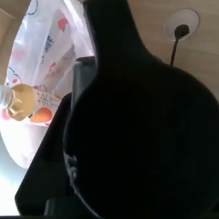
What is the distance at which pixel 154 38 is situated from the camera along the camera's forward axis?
0.399 metres

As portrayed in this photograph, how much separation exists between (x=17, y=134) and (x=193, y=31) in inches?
15.34

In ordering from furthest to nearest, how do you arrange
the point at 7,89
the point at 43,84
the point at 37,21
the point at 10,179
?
the point at 10,179 → the point at 43,84 → the point at 37,21 → the point at 7,89

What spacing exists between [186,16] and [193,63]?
9.4cm

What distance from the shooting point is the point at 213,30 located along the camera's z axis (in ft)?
1.130

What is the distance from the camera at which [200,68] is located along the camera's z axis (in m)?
0.342

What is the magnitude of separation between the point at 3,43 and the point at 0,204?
4.577 ft

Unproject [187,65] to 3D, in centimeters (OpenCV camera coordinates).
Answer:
(12.9, -7.5, 35.4)

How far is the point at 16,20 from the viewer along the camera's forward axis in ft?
2.240

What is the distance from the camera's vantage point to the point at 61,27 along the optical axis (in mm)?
386

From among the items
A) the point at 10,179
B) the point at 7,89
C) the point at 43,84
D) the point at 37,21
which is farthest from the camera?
the point at 10,179

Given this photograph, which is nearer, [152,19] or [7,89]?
[7,89]

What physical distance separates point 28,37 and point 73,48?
102mm

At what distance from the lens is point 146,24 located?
416mm

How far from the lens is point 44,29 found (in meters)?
0.371

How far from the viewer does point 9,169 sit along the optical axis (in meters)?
1.594

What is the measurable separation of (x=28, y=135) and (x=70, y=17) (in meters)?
0.259

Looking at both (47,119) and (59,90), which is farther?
(59,90)

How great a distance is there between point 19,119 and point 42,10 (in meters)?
0.201

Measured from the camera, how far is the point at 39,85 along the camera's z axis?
0.424 m

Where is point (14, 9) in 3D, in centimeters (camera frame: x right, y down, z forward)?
(-31.6, -33.1, 64.4)

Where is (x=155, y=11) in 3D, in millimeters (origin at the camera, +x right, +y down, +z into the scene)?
(91, -194, 411)

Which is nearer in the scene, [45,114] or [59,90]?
[45,114]
